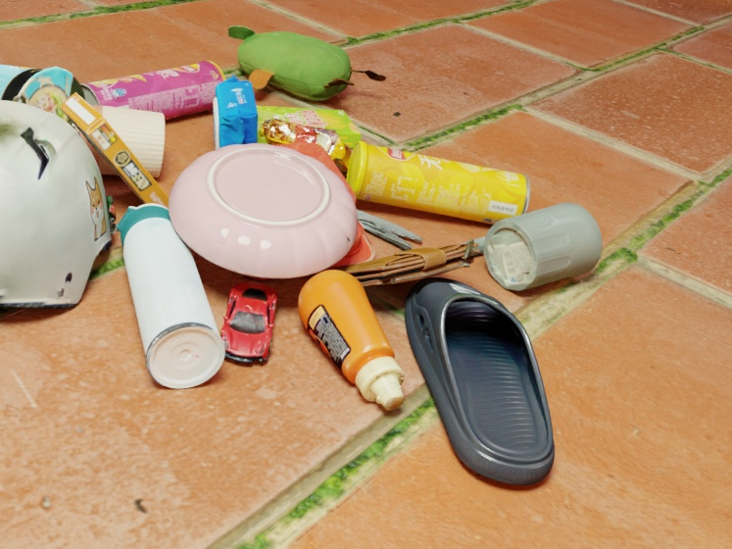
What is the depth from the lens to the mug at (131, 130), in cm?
108.3
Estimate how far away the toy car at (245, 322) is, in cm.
83.6
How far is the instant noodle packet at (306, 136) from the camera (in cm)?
114.2
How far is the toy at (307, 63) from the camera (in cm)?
139.5
